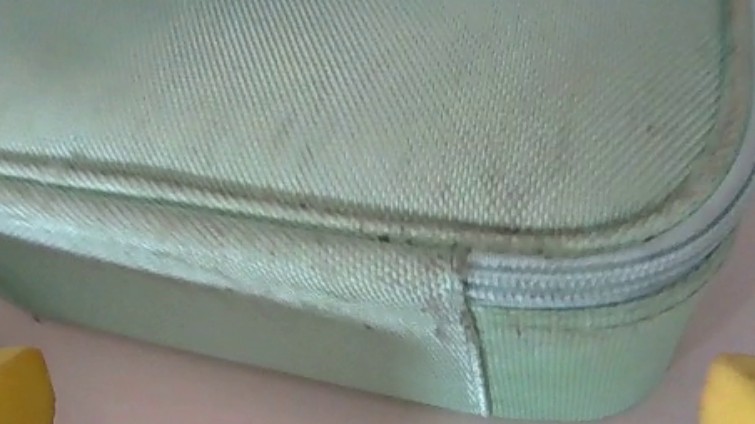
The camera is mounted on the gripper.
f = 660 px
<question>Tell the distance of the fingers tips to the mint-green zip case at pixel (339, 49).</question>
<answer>~3.1 inches</answer>
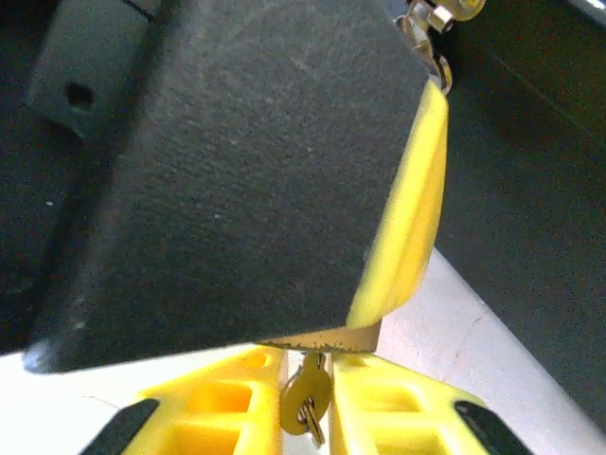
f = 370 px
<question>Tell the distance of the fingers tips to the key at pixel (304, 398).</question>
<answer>~0.7 inches</answer>
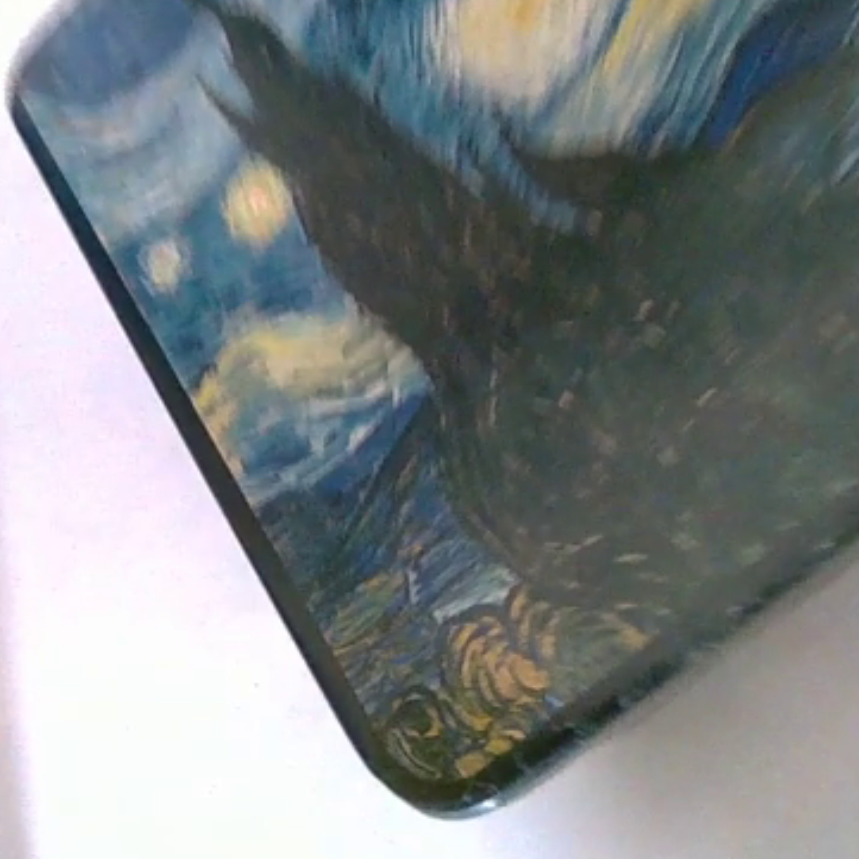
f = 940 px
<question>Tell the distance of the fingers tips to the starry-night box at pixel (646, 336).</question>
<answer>~2.4 inches</answer>
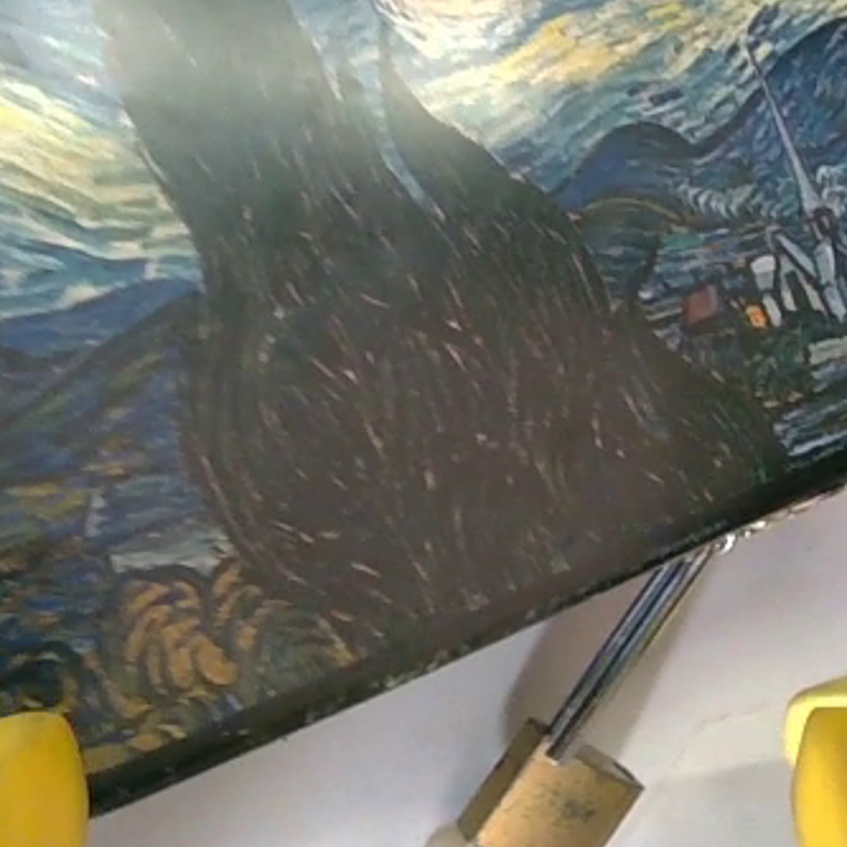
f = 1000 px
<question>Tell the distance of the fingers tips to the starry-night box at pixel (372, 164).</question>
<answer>~3.0 inches</answer>
